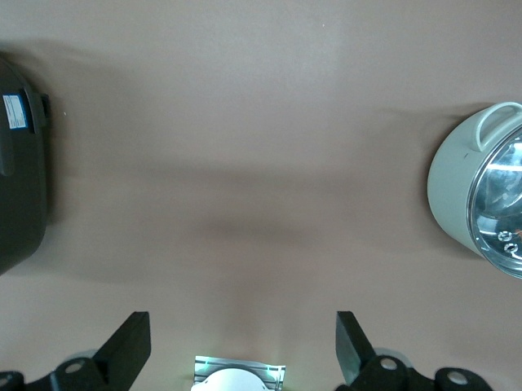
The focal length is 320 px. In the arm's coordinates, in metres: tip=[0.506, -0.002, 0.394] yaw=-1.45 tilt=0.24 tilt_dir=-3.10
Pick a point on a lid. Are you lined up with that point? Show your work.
Lid: pixel (488, 208)
Spot straight below the gripper: (261, 160)
Gap right in the image ≈ 0.326 m
Gap up in the image ≈ -0.050 m
Image right, in the arm's axes = (cos(yaw), sin(yaw)) = (cos(-1.45), sin(-1.45)) = (0.121, -0.993)
Image up, in the arm's axes = (-sin(yaw), cos(yaw)) = (0.993, 0.121)
Move = gap right × image right + gap up × image up = 0.326 × (0.121, -0.993) + (-0.050) × (0.993, 0.121) = (-0.010, -0.330) m
Goal = tip + move = (0.506, -0.002) + (-0.010, -0.330) = (0.496, -0.332) m
Length of the move = √((-0.010)² + (-0.330)²) = 0.330 m
Lined up (within 0.02 m)? 0.330 ≥ 0.02, so no
